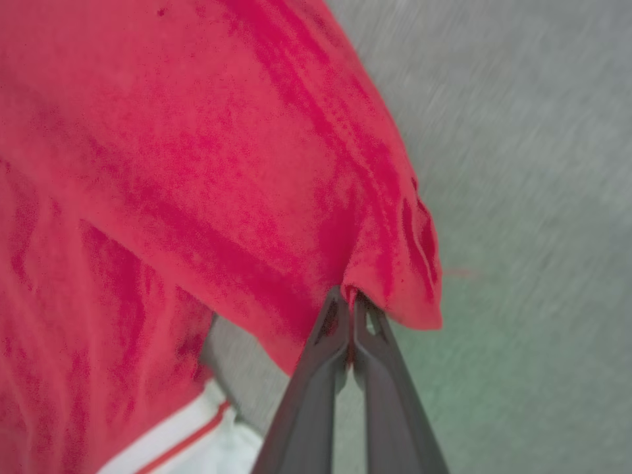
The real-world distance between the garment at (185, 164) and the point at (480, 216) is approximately 12.7 centimetres.
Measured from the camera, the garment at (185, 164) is 14.0 centimetres away.
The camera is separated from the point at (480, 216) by 13.7 centimetres.
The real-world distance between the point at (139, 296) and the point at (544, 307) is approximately 18.3 centimetres.
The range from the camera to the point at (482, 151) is 13.6 centimetres.
